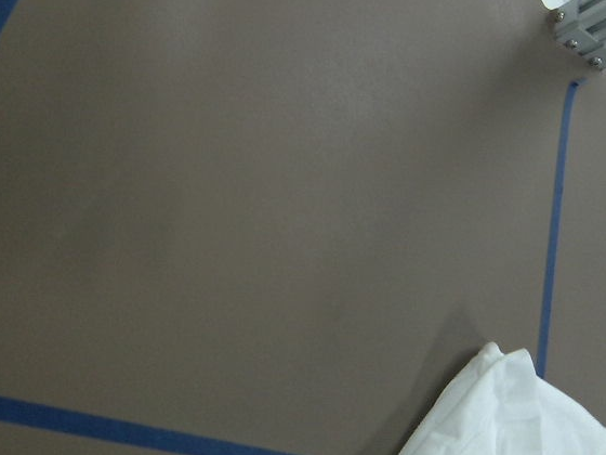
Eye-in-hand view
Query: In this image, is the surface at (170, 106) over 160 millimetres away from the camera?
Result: Yes.
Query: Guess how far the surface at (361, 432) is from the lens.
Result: Approx. 29.2 centimetres.
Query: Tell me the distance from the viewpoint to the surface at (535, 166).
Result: Approx. 39.9 centimetres.
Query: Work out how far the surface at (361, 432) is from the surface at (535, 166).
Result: Approx. 24.9 centimetres.
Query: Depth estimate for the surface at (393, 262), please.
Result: Approx. 32.2 centimetres.
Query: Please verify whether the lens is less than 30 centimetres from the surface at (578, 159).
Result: No.
